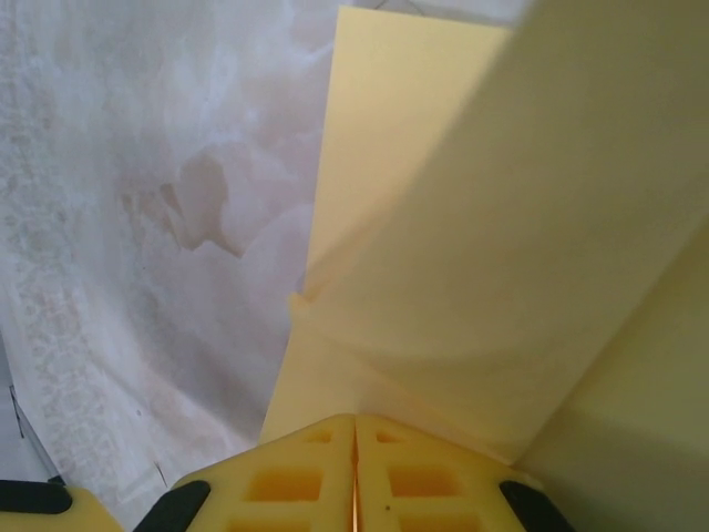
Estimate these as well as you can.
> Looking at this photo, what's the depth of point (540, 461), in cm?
6.7 cm
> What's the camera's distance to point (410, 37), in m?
0.068 m
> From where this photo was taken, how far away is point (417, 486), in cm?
7.2 cm
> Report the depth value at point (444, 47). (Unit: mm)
64 mm
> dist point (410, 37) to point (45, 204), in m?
0.250 m
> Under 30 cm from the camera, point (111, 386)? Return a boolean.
true
